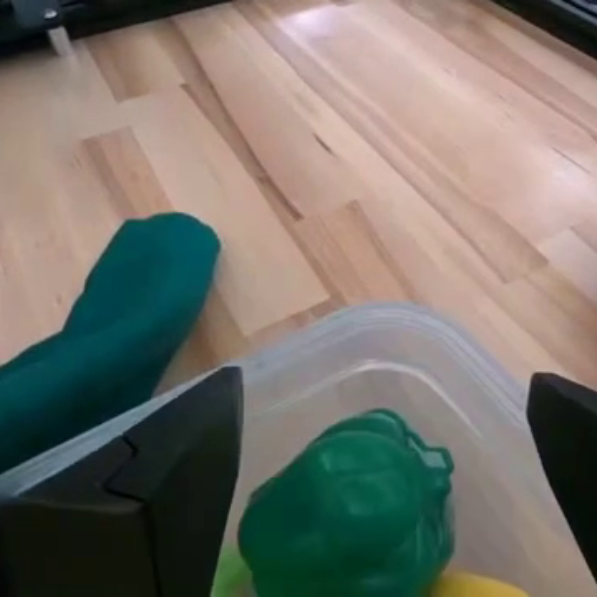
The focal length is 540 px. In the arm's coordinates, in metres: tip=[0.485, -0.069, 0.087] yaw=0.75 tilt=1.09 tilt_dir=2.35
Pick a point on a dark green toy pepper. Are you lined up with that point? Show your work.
Dark green toy pepper: pixel (345, 536)
Where the gripper would land, going straight down: (381, 466)
Gap right in the image ≈ -0.009 m
Gap up in the image ≈ -0.016 m
Image right, in the arm's axes = (cos(yaw), sin(yaw)) = (cos(0.75), sin(0.75)) = (0.732, 0.682)
Image up, in the arm's axes = (-sin(yaw), cos(yaw)) = (-0.682, 0.732)
Move = gap right * image right + gap up * image up = -0.009 * (0.732, 0.682) + (-0.016) * (-0.682, 0.732) = (0.004, -0.018) m
New position = tip + move = (0.485, -0.069) + (0.004, -0.018) = (0.489, -0.087) m
Distance to move = sqrt(0.004^2 + (-0.018)^2) = 0.018 m
Lined up (within 0.02 m)? 0.018 < 0.02, so yes
